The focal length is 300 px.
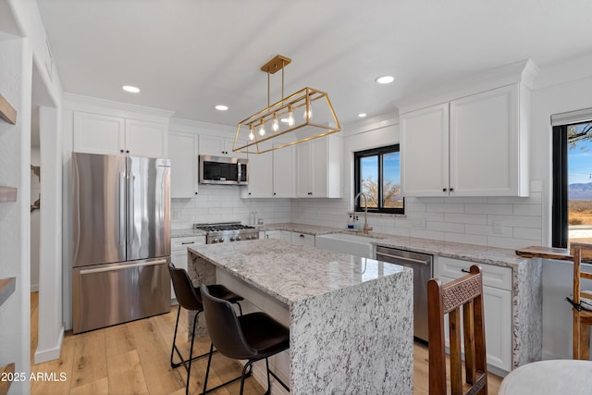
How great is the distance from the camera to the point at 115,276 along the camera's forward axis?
123 inches

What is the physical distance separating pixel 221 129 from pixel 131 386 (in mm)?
3256

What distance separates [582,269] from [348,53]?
2377 millimetres

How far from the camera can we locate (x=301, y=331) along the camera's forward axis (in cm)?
127

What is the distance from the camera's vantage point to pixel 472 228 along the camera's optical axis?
2.92 metres

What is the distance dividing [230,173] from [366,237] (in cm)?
218

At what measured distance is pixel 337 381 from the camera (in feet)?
4.62

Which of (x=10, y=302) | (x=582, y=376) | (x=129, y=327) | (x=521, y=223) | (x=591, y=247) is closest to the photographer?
(x=582, y=376)

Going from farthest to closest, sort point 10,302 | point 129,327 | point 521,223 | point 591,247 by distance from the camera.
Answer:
point 129,327 → point 521,223 → point 591,247 → point 10,302

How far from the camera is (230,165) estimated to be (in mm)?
4414

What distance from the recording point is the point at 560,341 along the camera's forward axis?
2330 millimetres

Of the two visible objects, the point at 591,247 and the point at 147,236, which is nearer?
the point at 591,247

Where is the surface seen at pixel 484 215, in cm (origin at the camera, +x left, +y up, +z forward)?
(-179, -17, 283)

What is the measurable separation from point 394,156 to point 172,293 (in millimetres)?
3307

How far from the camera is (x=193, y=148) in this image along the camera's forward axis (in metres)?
4.17

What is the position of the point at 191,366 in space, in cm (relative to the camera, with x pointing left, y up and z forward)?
(83, -134, 236)

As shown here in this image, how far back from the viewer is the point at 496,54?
85.6 inches

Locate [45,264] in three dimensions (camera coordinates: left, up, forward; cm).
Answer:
(207, -55, 246)

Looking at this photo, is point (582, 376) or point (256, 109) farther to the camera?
point (256, 109)

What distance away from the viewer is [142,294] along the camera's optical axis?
3297mm

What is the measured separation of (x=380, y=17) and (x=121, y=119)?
2965 millimetres

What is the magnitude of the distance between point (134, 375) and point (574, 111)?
3.99 m

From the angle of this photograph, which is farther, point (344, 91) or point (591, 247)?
point (344, 91)
